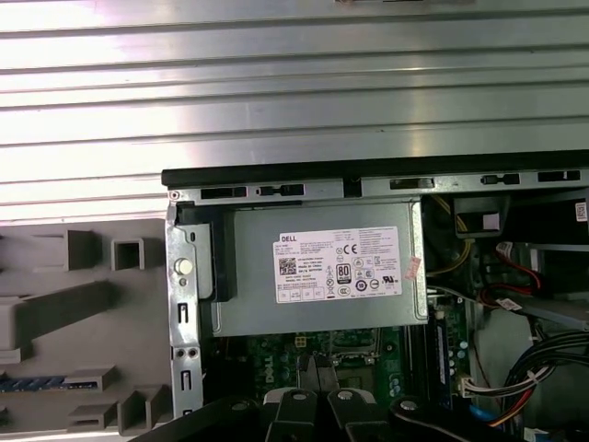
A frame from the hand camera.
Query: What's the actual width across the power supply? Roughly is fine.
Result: From the image, the width of the power supply is estimated at 8 centimeters.
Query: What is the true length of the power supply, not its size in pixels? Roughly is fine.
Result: Based on the photo, the length of the power supply is estimated at 12 centimeters.
